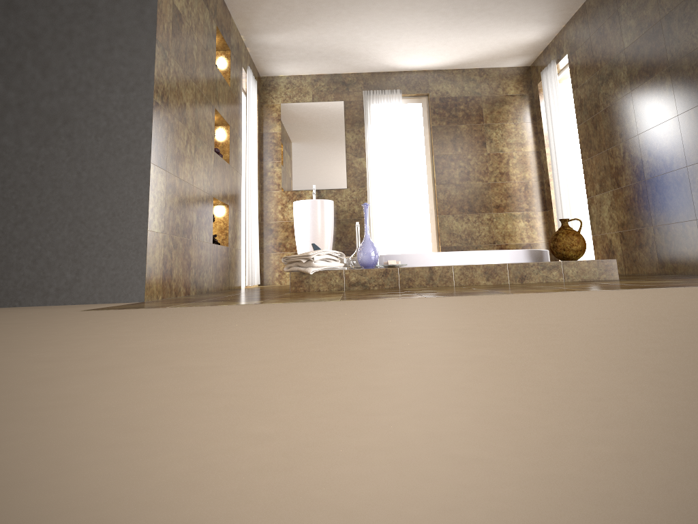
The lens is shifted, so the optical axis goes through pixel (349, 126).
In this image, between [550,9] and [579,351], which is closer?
[579,351]

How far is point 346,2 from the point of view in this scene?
5.38 metres

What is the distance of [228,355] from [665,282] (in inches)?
107

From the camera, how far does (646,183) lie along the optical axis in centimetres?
453

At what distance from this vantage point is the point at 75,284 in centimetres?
300

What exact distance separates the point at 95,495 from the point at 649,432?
12.7 inches

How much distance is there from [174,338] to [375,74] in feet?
20.7

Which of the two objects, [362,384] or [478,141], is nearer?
[362,384]

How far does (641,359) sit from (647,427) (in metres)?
0.30

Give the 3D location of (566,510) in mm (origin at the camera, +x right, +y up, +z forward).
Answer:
(94, -166, 255)

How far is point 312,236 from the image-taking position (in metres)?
6.39

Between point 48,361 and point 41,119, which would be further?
point 41,119

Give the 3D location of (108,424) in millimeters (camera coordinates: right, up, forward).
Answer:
(-181, -224, 445)

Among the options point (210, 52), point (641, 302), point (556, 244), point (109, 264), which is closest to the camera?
point (641, 302)

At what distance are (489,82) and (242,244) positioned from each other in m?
3.52

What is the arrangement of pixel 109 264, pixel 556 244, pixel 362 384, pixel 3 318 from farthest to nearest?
1. pixel 556 244
2. pixel 109 264
3. pixel 3 318
4. pixel 362 384

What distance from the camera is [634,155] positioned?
15.5ft

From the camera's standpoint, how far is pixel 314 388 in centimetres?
55

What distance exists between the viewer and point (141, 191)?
122 inches

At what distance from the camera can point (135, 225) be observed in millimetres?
3067

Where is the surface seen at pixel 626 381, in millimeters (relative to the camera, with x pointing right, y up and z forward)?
(249, -229, 529)

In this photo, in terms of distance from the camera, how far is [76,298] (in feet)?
9.78

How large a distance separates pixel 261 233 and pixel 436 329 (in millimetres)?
5964
